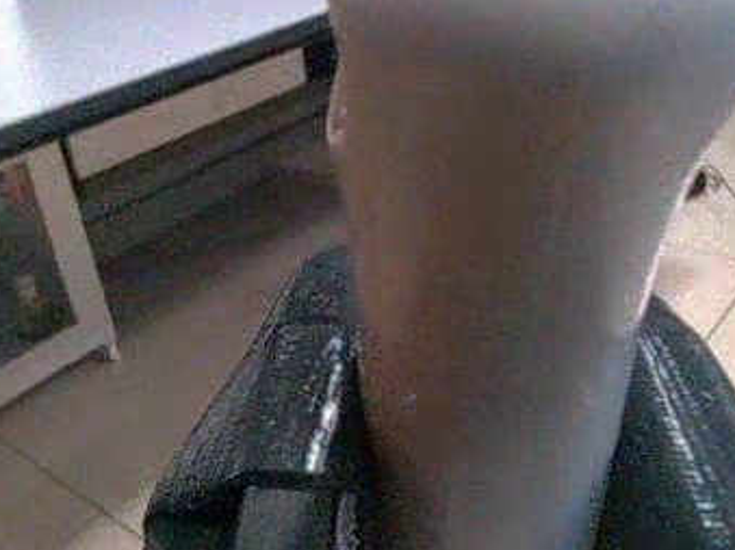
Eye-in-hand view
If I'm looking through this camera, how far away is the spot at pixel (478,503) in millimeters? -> 66 millimeters or so.
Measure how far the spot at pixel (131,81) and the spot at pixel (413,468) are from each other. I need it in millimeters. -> 589 millimeters or so.
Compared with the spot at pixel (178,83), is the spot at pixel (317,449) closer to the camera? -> yep
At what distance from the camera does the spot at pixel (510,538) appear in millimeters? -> Around 68 millimeters.
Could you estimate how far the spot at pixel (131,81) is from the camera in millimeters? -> Its depth is about 611 millimeters.
